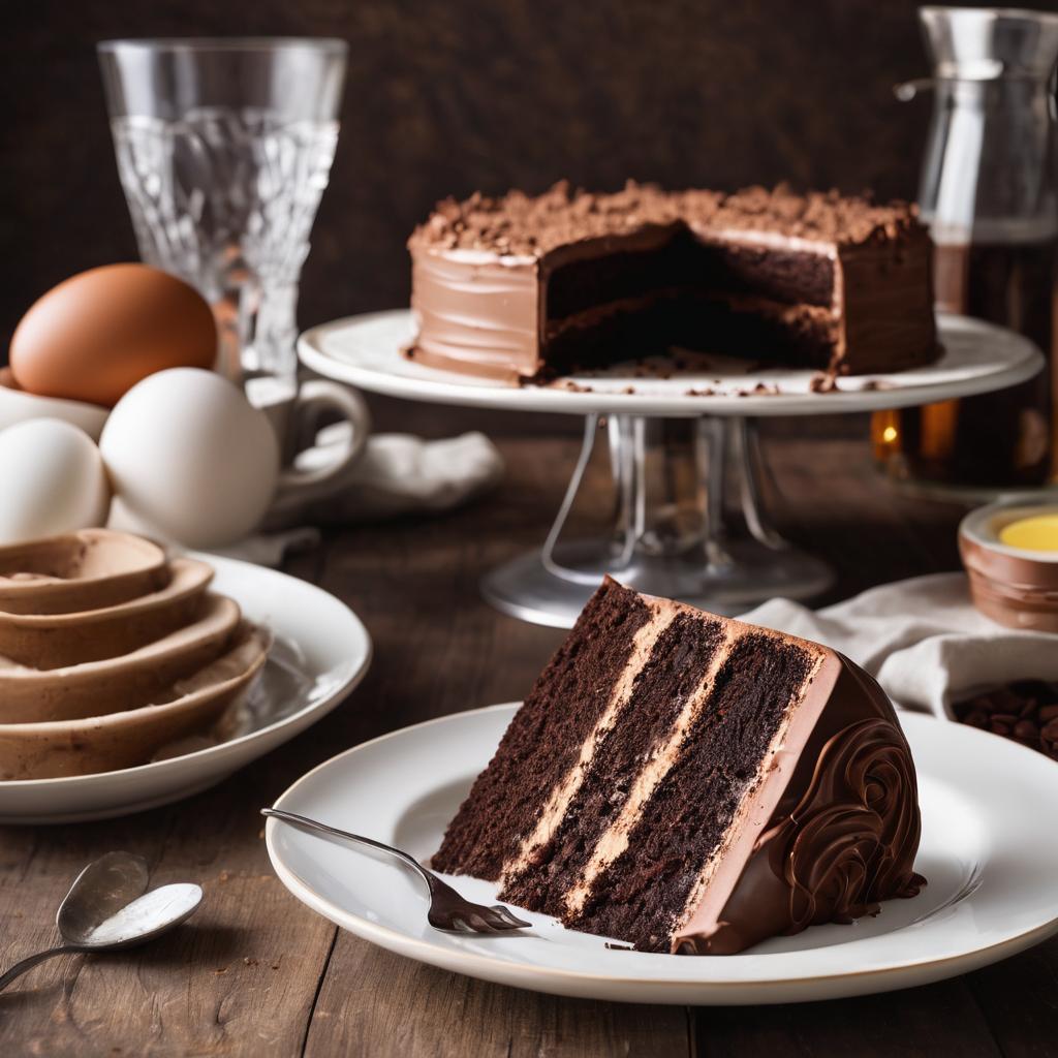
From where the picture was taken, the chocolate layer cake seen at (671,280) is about 98.2 cm away.
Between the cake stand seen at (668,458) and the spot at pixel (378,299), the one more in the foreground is the cake stand seen at (668,458).
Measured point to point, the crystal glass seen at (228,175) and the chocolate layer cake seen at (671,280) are 19.2 cm apart.
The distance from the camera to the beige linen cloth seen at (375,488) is 99.7 cm.
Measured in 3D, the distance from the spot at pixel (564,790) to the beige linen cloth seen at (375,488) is 34.2 cm.
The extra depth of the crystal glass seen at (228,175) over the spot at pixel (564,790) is 32.0 cm.
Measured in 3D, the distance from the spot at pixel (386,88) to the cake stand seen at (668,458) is 33.6 cm.
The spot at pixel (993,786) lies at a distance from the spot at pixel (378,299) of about 58.0 cm.
